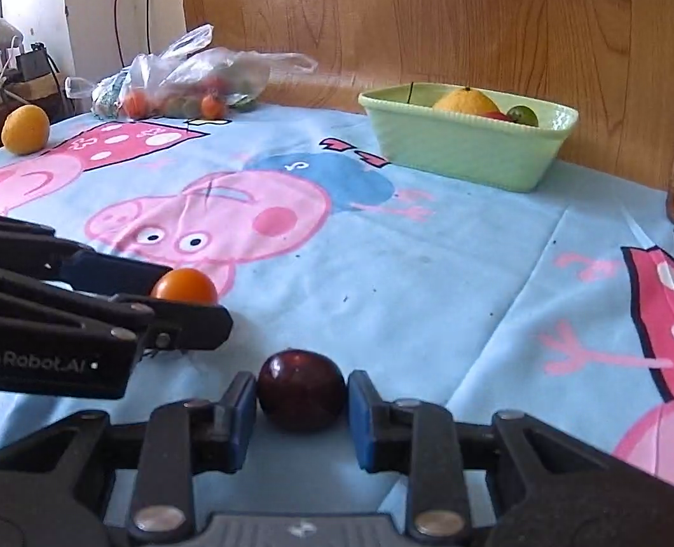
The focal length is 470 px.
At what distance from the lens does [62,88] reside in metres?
0.673

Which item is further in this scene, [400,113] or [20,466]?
[400,113]

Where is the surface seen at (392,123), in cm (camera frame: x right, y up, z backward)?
(4.3, 11.2, -34.2)

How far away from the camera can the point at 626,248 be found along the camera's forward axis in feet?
0.799

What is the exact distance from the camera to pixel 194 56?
51.2cm

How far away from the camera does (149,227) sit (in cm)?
27.4

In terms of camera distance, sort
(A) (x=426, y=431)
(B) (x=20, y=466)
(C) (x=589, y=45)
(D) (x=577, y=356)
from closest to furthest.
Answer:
1. (B) (x=20, y=466)
2. (A) (x=426, y=431)
3. (D) (x=577, y=356)
4. (C) (x=589, y=45)

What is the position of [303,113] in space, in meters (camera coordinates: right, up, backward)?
(-0.035, 0.179, -0.508)

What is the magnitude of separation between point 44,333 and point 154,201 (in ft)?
0.781

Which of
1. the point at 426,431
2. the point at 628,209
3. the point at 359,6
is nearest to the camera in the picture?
the point at 426,431

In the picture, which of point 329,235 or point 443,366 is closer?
point 443,366

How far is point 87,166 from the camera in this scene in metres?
0.389

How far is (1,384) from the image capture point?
0.277 ft

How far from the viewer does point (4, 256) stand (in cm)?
15.1

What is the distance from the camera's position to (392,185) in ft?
1.054

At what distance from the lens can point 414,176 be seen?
33.5 cm

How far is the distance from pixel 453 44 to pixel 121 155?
1.186 ft

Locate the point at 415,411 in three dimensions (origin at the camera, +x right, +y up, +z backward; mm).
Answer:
(16, -28, -94)

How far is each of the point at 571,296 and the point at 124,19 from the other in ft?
2.769

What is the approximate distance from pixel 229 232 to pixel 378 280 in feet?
0.316

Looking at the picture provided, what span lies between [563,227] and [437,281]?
0.109 meters

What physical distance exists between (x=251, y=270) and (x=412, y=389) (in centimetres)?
10.6

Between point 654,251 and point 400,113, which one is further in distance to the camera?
point 400,113
